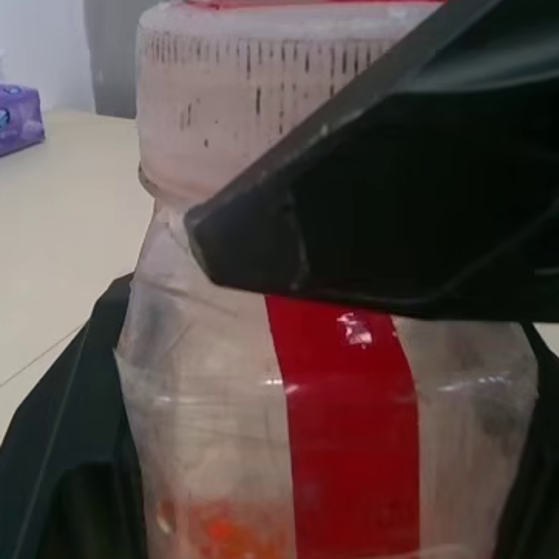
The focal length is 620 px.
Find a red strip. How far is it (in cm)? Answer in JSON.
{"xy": [338, 425], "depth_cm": 5.8}
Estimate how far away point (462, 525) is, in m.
0.061
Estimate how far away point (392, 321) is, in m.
0.062
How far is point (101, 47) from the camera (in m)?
0.868
